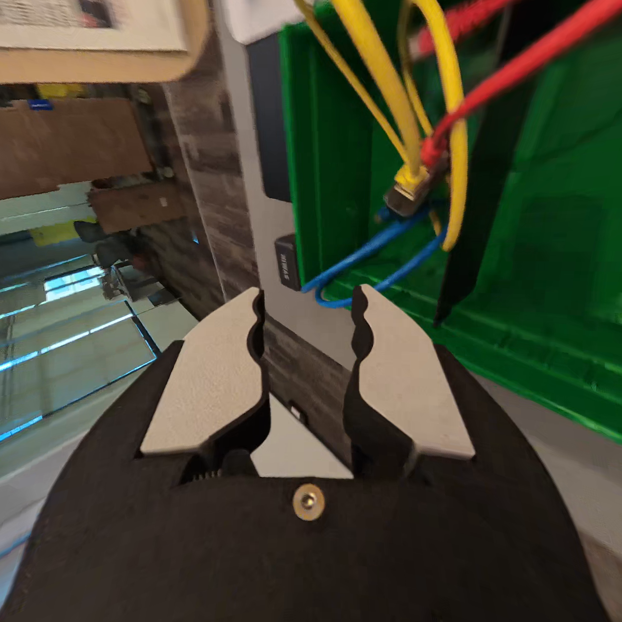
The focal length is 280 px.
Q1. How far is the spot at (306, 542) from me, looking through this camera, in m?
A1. About 0.045 meters

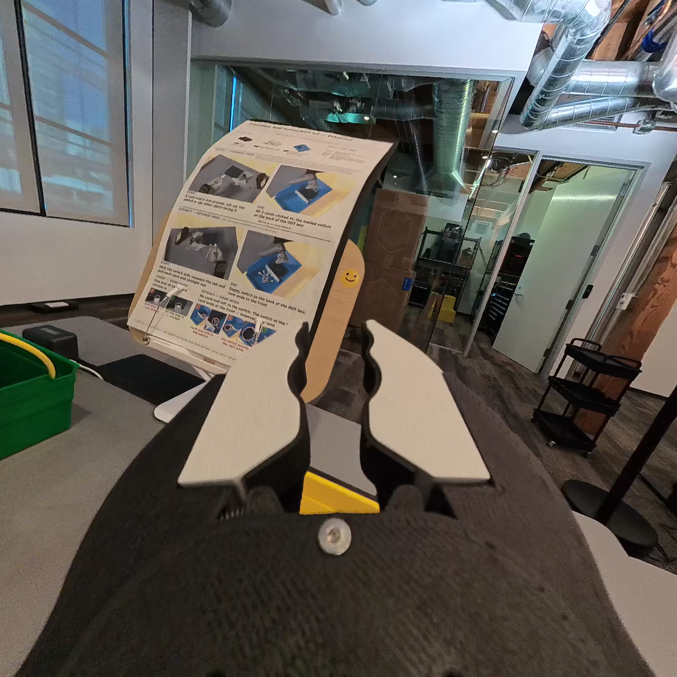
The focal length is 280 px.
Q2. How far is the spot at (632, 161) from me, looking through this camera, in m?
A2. About 2.832 meters

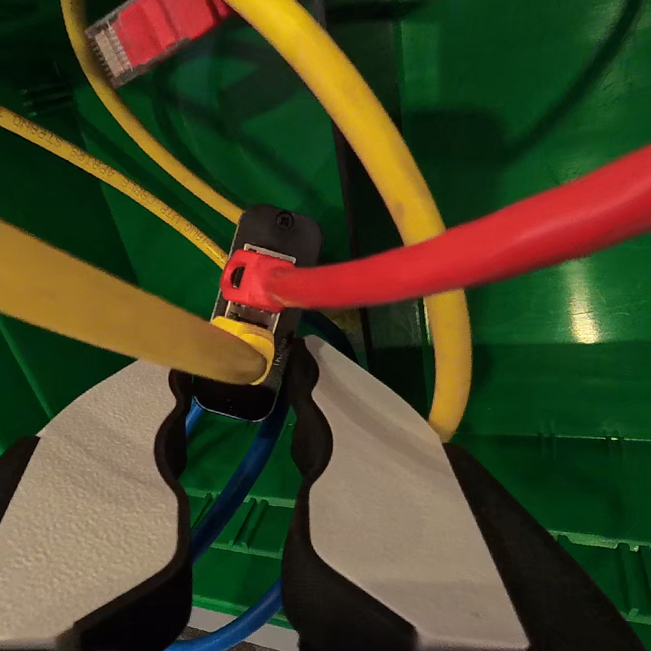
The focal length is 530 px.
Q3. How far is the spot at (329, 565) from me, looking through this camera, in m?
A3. About 0.069 meters

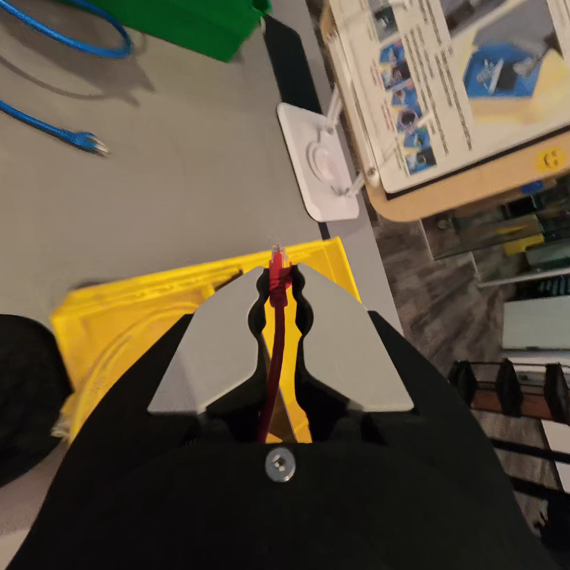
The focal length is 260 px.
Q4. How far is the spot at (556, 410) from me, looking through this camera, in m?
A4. About 1.697 meters

